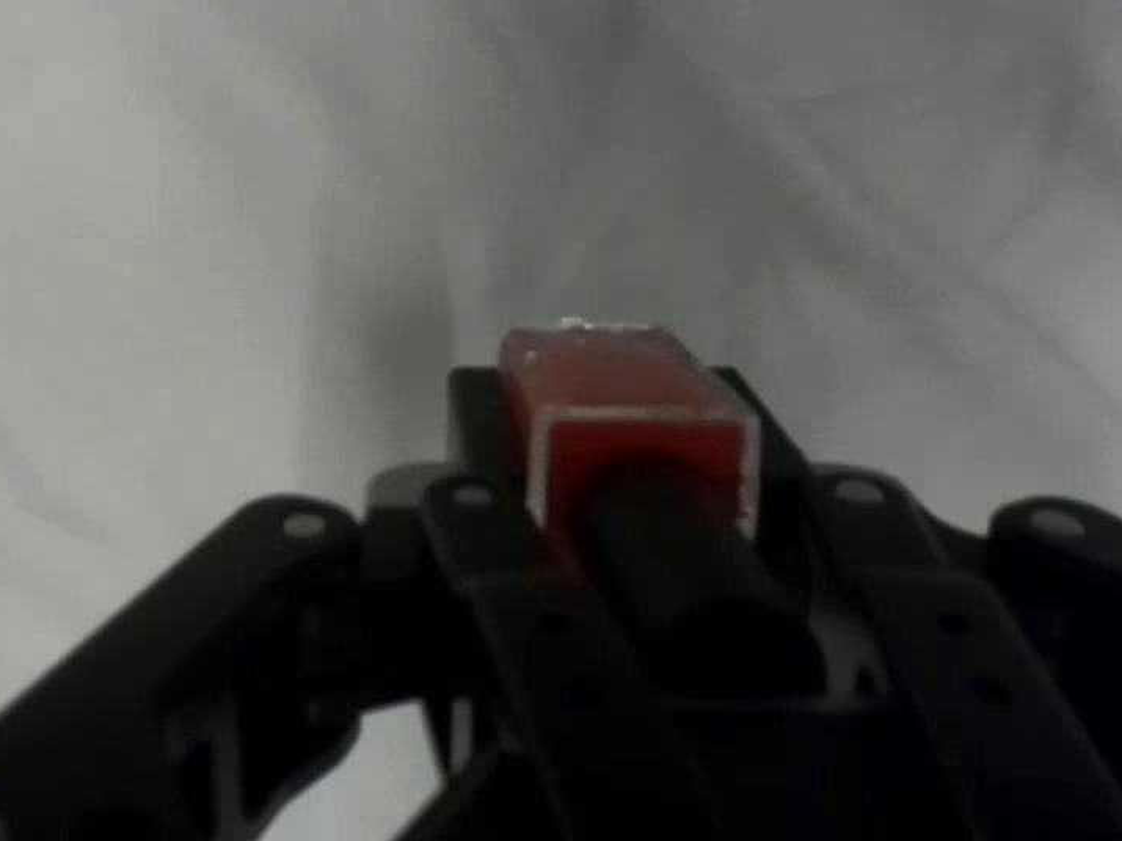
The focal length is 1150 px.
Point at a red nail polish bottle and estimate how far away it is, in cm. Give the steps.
Location: (634, 465)
Edges: (521, 437), (752, 413)
Size in pixels = √((752 − 521)² + (437 − 413)²) = 232 px
Actual size ≈ 2.8 cm
Depth = focal length × actual size / size in pixels = 1150 × 2.8 / 232 = 13.9 cm
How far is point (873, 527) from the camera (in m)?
0.121
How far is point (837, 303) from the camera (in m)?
0.207
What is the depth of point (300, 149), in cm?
20.7
